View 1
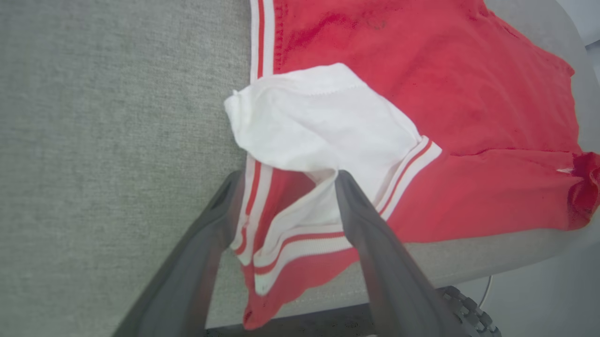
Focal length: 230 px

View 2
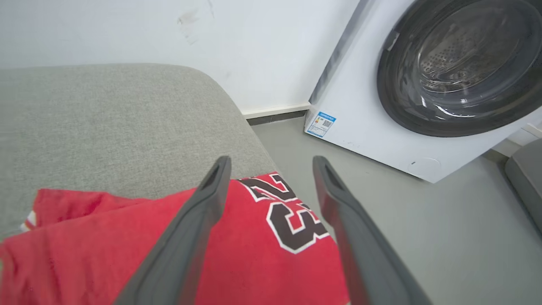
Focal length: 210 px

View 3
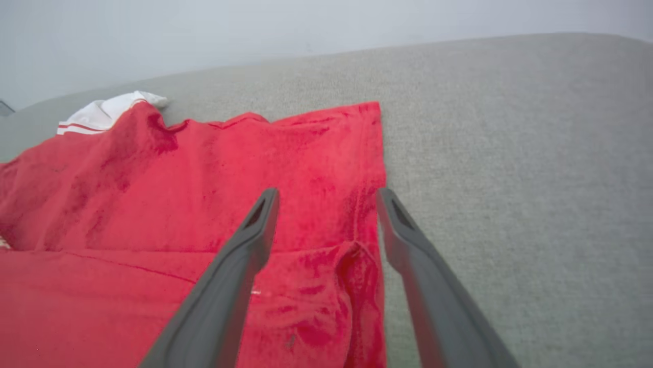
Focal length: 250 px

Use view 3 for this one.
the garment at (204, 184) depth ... 8.0 inches
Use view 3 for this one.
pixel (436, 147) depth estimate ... 7.6 inches
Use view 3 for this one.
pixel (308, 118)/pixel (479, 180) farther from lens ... pixel (308, 118)
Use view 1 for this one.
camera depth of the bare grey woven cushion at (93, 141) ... 4.3 inches
